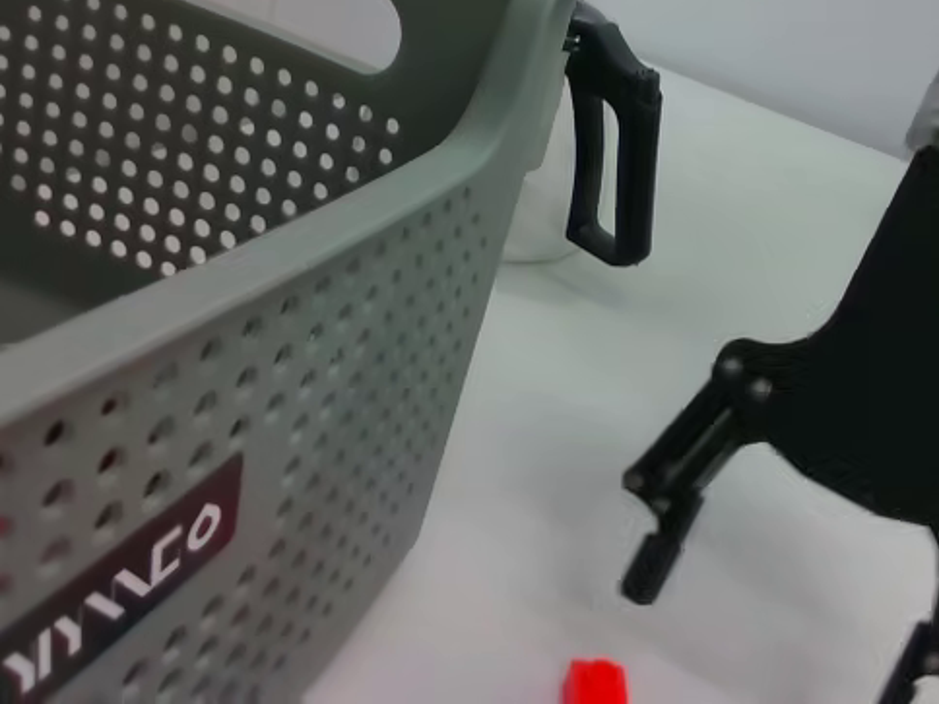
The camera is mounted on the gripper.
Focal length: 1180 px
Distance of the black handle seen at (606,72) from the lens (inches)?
Roughly 20.2 inches.
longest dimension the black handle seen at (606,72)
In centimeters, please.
Roughly 10.8 centimeters at its longest.
